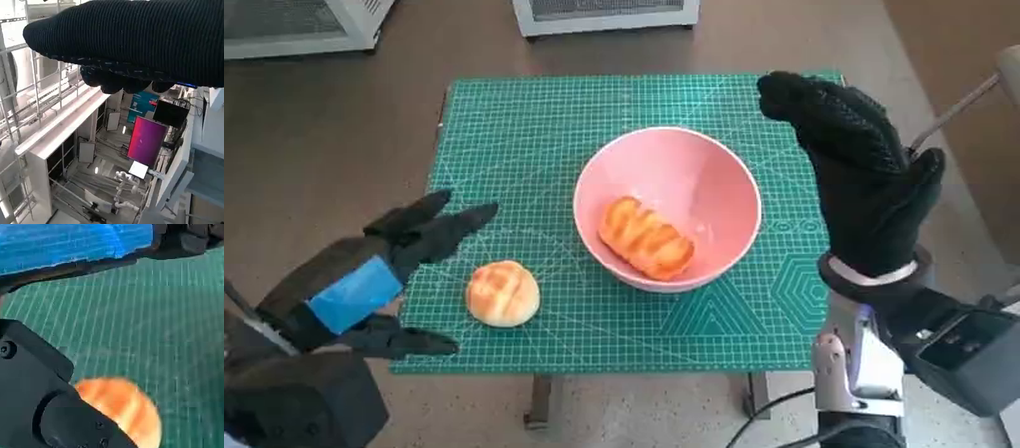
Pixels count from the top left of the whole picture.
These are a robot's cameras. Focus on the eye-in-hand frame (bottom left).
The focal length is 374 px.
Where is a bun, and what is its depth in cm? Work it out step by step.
Position in the image: (130, 410)
Edge pixels: (95, 378), (159, 441)
Apparent size = sqrt((159 - 95)^2 + (441 - 378)^2) = 90 px
Physical size ≈ 6.8 cm
Distance from the camera = focal length * physical size / apparent size = 374 * 6.8 / 90 = 28.3 cm
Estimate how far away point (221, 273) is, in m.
0.498
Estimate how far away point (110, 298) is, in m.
0.417
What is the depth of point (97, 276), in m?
0.438
